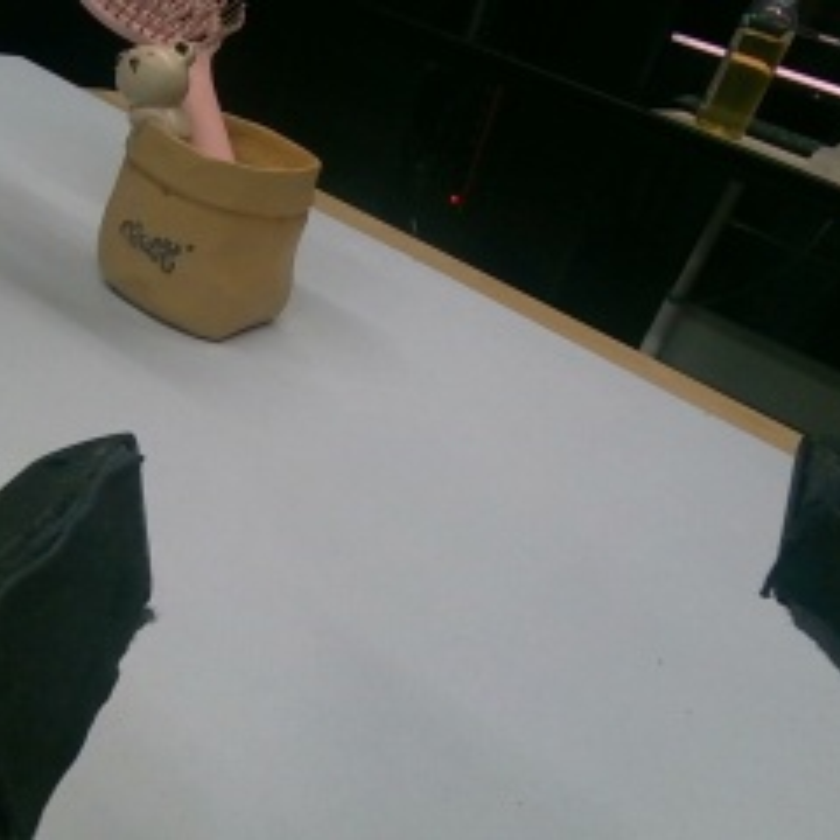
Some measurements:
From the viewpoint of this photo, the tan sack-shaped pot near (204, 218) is 295 mm away.
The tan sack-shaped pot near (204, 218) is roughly 76 mm across.
